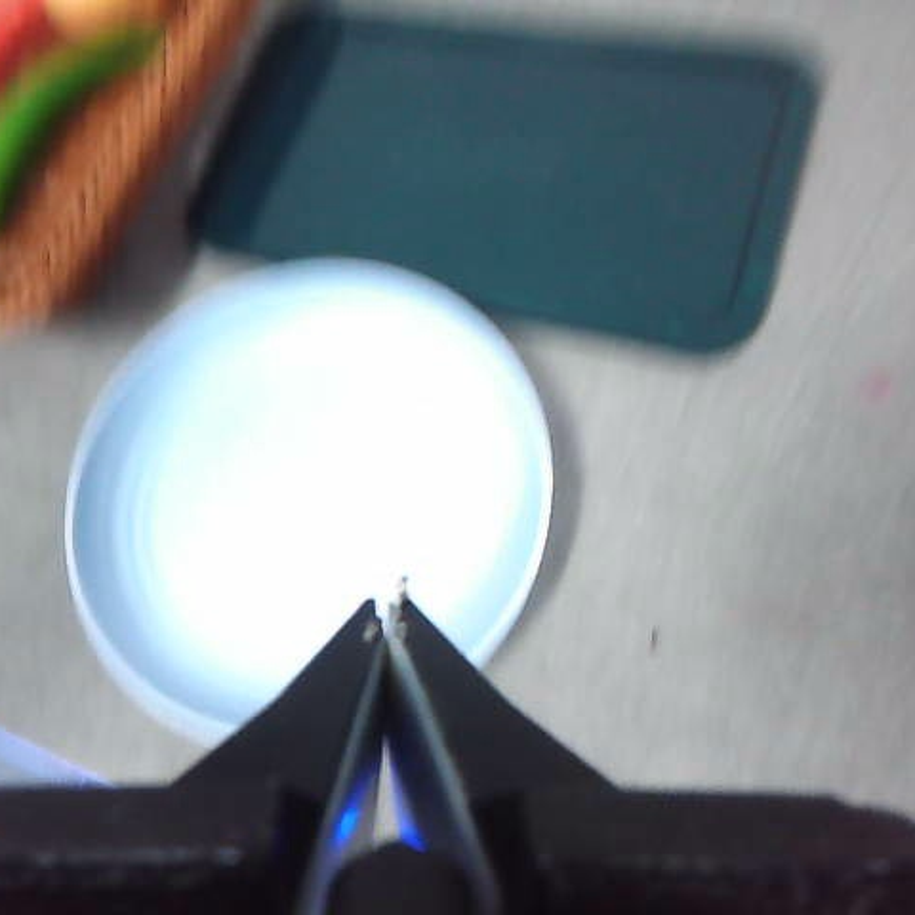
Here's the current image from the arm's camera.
The distance from the gripper fingertips to the pepper is what? Report lengths in inches. Answer in a sentence.
The Euclidean distance from the gripper fingertips to the pepper is 14.8 inches.
Before grasping the tray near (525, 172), what lateral and vertical alignment move is needed? Report lengths in inches. Answer in a sentence.
Aiming the tool tip at the tray without moving forward requires 2.5 inches right and 2.0 inches up.
How far should the hand move laterally to line up with the blue plate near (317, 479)? Report lengths in inches. Answer in a sentence.
The sideways correction needed to align the end effector with the blue plate is 1.1 inches left.
How much more forward travel do the fingers need to be level with the tray? Report lengths in inches. Answer in a sentence.
The forward offset of the tray from the gripper's fingertips along the approach axis is 11.6 inches.
Along the gripper's forward direction, how far do the fingertips have left to the blue plate? Report lengths in inches. Answer in a sentence.
Measured along the approach axis, the fingertips are short of the blue plate by 8.6 inches.
